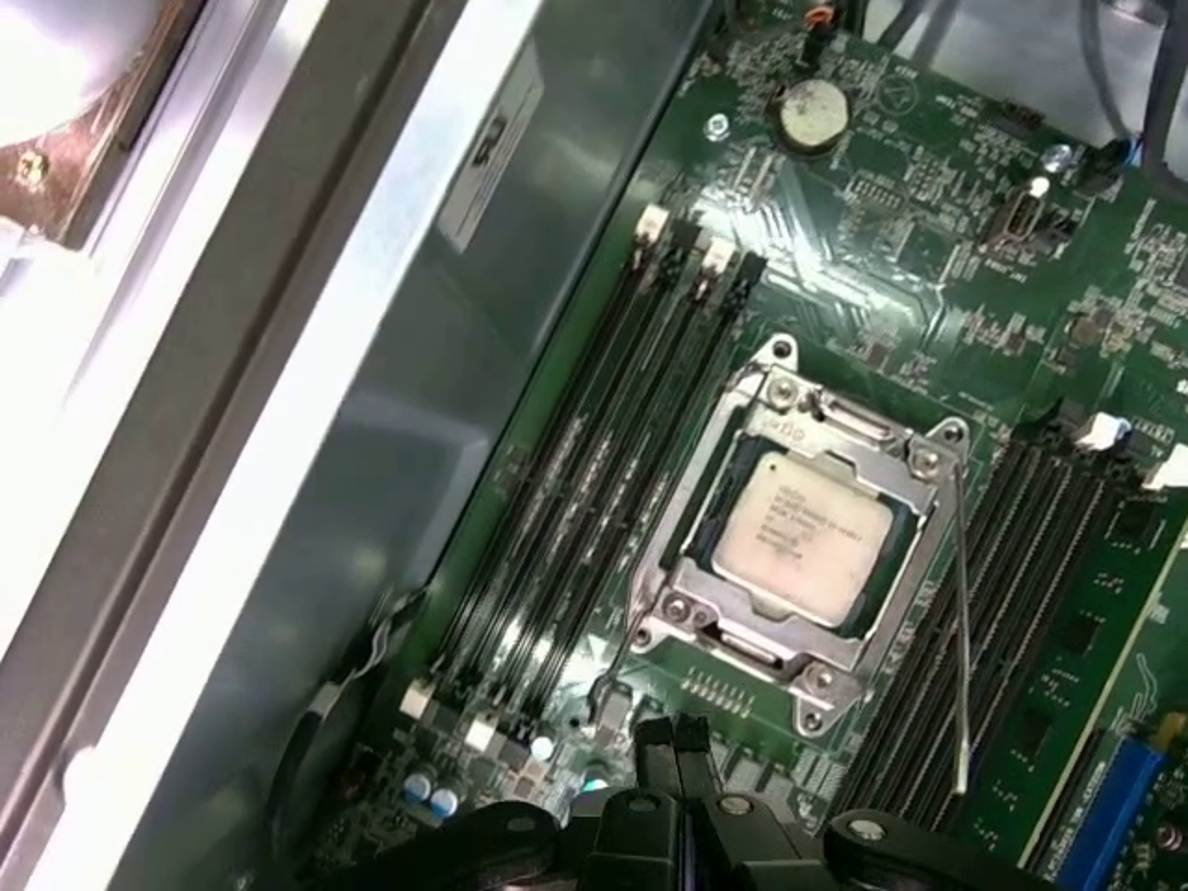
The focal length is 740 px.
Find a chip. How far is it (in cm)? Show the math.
Location: (802, 539)
Edge pixels: (732, 514), (866, 578)
Size in pixels = sqrt((866 - 732)**2 + (578 - 514)**2) = 148 px
Physical size ~ 4.2 cm
Distance from the camera = focal length * physical size / size in pixels = 740 * 4.2 / 148 = 21.0 cm
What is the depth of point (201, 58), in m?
0.246
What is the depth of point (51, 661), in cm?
7.0
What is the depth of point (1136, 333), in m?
0.214
